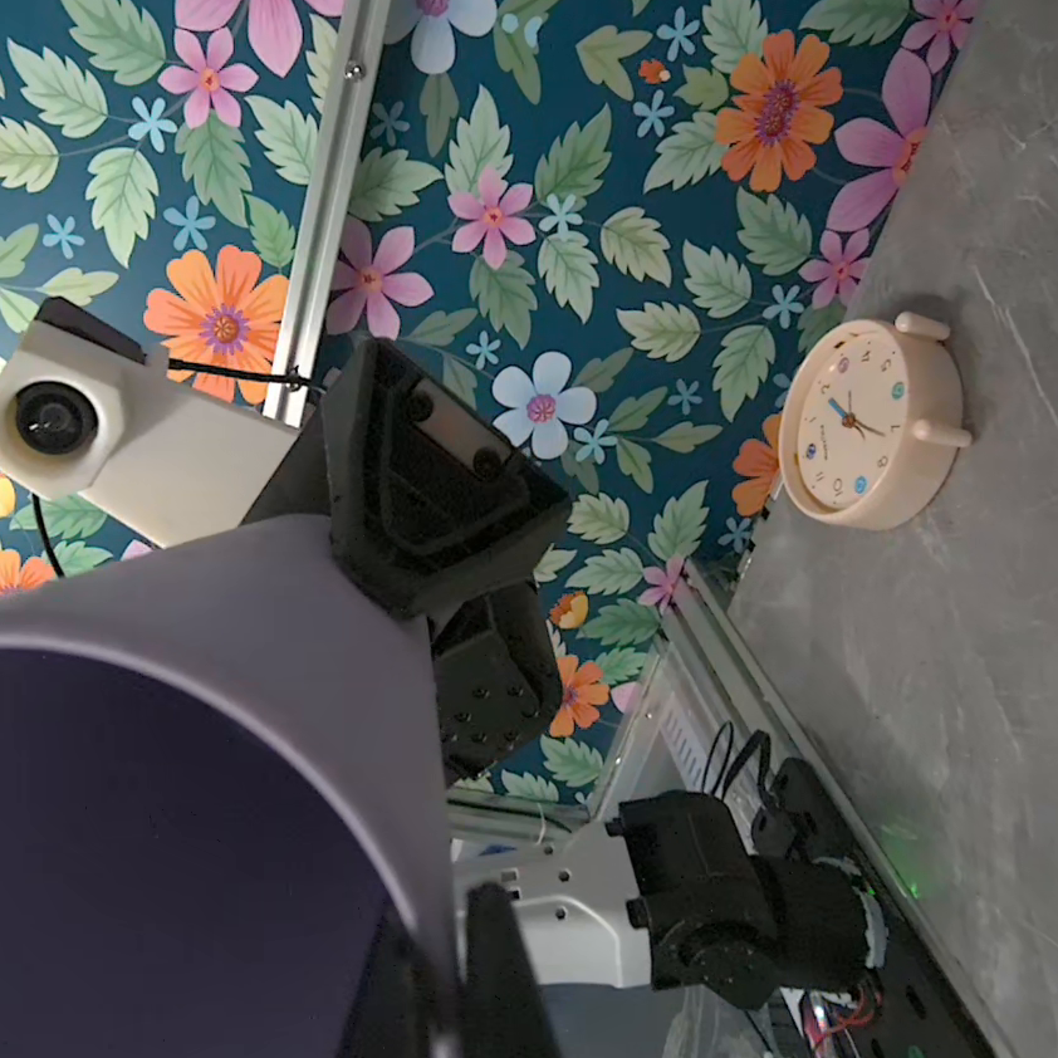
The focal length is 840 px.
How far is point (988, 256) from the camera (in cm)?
50.0
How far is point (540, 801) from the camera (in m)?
0.869
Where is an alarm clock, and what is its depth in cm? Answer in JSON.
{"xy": [875, 431], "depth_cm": 52.5}
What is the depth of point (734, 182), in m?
0.653
